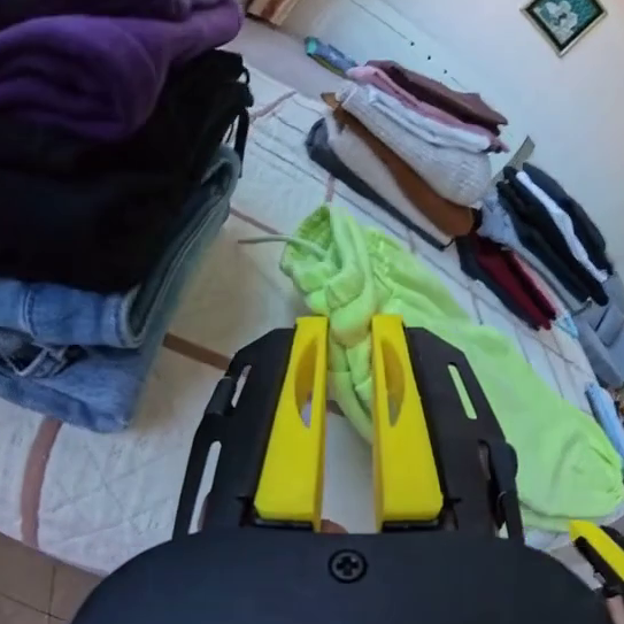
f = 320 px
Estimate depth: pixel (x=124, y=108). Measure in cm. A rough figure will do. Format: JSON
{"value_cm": 11}
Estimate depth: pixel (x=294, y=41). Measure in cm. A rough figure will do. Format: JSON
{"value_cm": 177}
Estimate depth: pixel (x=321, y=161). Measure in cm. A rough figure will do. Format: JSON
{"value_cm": 69}
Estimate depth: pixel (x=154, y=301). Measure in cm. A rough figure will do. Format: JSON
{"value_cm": 19}
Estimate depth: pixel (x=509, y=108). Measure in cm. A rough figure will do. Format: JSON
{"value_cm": 218}
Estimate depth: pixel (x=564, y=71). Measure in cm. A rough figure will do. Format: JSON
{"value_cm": 180}
